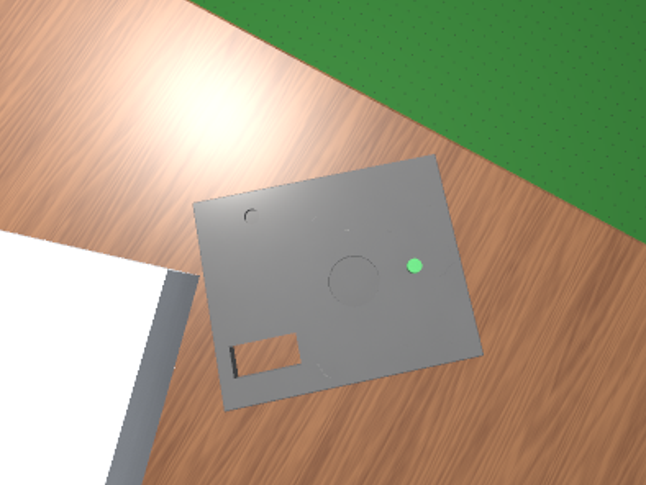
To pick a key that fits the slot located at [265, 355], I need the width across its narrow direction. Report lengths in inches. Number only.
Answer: 0.6
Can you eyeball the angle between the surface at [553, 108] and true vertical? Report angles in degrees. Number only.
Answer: 90
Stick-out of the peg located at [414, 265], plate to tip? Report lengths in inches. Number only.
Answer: 0.3
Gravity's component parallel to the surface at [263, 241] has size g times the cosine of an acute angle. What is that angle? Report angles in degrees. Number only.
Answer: 90
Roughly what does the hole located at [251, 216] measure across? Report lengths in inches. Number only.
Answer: 0.3
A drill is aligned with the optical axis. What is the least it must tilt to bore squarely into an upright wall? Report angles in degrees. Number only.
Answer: 82
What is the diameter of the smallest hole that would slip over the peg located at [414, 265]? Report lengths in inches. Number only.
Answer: 0.3
